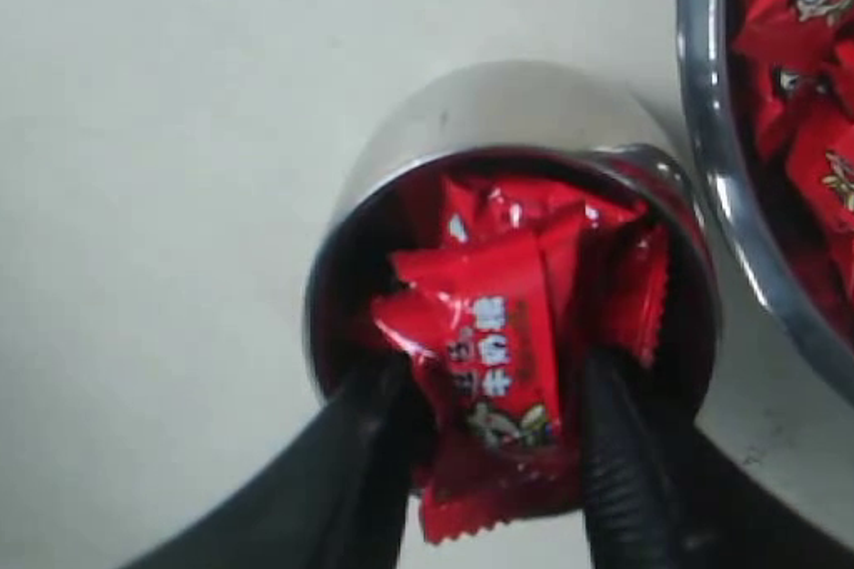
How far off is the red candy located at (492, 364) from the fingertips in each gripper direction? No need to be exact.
1 mm to the left / 7 mm up / 0 mm forward
